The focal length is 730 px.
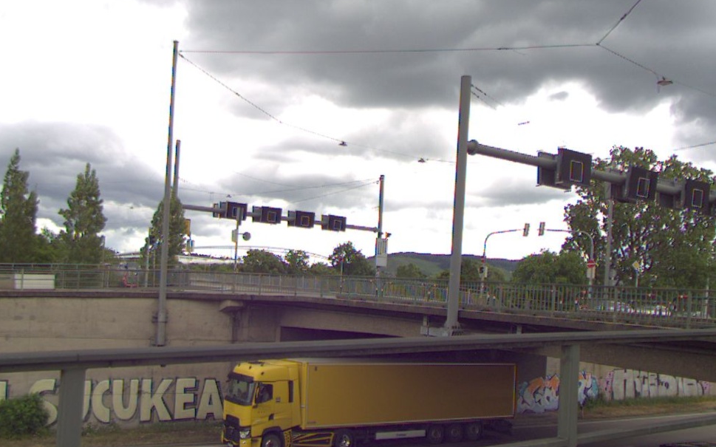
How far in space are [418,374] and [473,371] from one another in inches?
147

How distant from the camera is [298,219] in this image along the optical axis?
59.4m

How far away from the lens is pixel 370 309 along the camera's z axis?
1243 inches

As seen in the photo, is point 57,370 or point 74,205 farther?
point 74,205

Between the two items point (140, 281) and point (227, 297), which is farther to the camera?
point (140, 281)

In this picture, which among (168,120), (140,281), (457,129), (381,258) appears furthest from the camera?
(381,258)

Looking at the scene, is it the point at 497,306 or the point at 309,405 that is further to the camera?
the point at 309,405

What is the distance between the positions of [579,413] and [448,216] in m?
28.4

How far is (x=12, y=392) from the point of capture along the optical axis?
3007 cm

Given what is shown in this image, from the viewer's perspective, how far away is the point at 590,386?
54938 millimetres

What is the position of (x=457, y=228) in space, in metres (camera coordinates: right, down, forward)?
(3.41, 0.19, 25.71)

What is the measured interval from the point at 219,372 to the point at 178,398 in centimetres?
253

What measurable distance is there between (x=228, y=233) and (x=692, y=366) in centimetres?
2264

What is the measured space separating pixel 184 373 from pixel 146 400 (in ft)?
7.37

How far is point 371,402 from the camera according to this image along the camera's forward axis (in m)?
34.1

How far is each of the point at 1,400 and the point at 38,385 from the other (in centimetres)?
168

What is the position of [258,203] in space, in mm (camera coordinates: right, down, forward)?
(-7885, -1498, 57178)

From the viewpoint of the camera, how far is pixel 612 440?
3865 cm

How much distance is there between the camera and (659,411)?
170ft

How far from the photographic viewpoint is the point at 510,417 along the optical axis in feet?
130

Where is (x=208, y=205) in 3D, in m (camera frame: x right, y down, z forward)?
(-11.44, -1.29, 55.01)

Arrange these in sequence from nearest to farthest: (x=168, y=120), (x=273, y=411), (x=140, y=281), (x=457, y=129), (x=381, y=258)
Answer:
1. (x=457, y=129)
2. (x=273, y=411)
3. (x=168, y=120)
4. (x=140, y=281)
5. (x=381, y=258)

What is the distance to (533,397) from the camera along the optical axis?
165 ft
